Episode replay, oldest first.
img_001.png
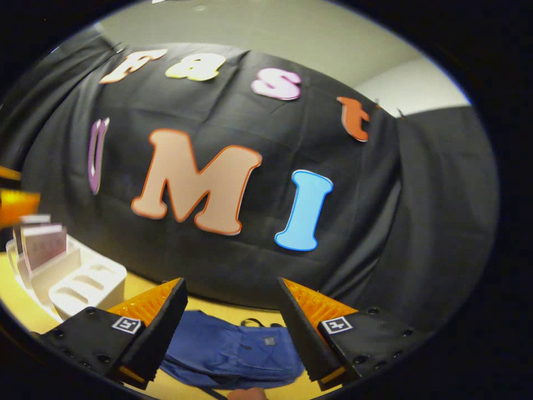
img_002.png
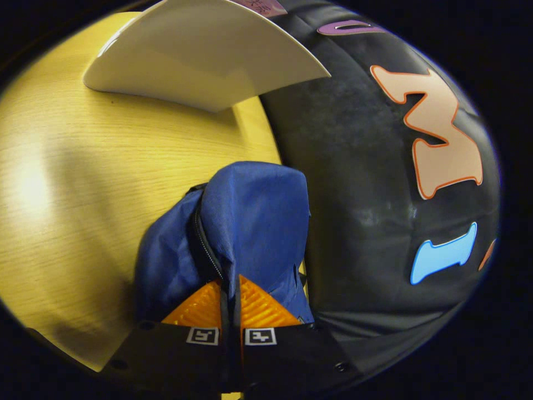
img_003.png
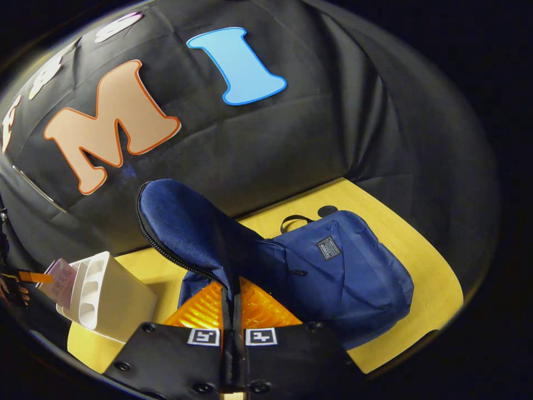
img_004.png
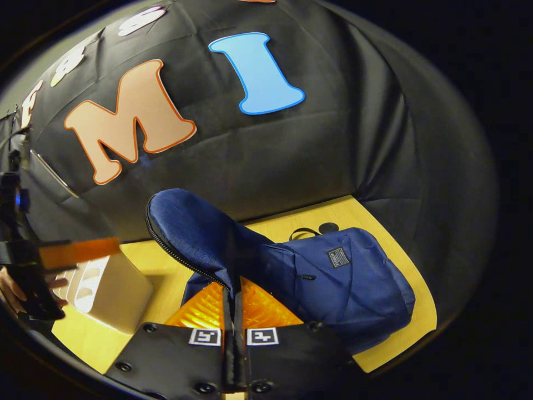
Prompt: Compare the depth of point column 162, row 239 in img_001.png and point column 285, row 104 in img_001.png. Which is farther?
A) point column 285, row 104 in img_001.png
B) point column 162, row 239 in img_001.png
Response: A)

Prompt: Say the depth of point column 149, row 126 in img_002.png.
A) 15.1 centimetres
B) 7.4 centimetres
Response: A)

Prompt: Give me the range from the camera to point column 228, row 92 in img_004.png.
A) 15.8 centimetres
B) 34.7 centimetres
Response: B)

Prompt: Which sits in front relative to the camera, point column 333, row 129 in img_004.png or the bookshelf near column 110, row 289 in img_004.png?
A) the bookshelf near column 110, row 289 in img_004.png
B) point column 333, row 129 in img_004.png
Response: A)

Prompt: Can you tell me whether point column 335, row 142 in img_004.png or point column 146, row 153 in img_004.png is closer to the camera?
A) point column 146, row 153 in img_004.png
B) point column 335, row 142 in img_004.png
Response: A)

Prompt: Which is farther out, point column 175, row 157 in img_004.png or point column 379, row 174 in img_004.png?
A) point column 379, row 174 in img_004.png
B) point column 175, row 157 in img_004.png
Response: A)

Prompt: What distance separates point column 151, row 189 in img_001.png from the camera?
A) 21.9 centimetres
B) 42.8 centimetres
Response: B)

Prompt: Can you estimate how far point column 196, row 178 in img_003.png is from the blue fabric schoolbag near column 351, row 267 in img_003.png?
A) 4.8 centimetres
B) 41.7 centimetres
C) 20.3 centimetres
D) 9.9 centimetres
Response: B)

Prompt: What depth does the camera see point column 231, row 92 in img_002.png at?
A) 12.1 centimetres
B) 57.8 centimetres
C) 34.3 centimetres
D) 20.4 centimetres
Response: D)

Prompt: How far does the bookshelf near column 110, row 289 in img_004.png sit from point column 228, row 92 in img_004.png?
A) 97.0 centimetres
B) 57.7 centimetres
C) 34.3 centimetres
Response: B)

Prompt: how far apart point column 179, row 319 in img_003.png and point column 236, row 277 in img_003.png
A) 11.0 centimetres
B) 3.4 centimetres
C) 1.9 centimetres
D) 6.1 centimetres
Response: D)

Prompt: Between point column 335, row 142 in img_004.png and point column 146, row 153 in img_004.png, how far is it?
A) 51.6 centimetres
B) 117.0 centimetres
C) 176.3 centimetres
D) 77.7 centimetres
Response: A)

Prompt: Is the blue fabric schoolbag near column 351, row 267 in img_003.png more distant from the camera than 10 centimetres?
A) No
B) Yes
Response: B)

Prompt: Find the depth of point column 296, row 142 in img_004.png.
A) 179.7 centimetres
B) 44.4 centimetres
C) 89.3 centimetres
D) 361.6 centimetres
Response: B)

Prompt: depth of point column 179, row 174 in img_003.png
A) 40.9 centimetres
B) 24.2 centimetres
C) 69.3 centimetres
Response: A)

